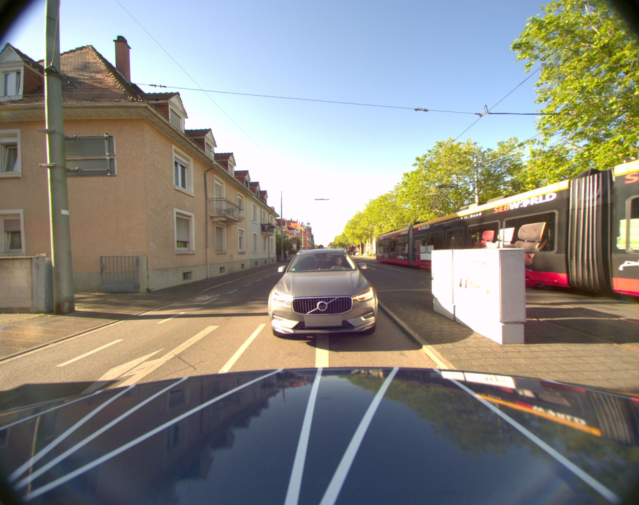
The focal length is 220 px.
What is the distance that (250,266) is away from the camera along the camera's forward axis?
879 inches

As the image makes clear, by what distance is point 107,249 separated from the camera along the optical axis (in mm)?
9249

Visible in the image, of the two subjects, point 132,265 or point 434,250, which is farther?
point 434,250

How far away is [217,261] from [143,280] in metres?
6.34

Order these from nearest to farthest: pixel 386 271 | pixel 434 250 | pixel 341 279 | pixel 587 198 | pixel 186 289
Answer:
pixel 341 279 → pixel 587 198 → pixel 186 289 → pixel 434 250 → pixel 386 271

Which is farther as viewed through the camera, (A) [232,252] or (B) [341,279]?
(A) [232,252]

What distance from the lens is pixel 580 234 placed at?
5801 mm

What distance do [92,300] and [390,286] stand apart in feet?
37.9

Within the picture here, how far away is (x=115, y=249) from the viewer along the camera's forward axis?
9231 mm

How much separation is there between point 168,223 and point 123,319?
576 cm

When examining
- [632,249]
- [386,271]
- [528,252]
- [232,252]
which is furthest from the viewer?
[232,252]

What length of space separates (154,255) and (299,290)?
9010 millimetres

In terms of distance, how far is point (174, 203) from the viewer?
435 inches

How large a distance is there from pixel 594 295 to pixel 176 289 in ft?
48.4

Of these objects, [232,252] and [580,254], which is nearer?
[580,254]

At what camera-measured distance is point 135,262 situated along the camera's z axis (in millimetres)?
8926

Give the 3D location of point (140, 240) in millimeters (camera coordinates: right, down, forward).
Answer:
(-7447, -591, 9264)

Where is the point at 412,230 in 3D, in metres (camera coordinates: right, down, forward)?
(6.83, -1.79, 16.65)

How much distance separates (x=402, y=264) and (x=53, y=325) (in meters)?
18.8

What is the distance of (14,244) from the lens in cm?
971

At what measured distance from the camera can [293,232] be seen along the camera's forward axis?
260 ft

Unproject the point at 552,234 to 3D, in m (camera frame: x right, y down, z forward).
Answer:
(6.74, -0.59, 6.51)

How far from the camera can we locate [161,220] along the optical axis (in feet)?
33.4
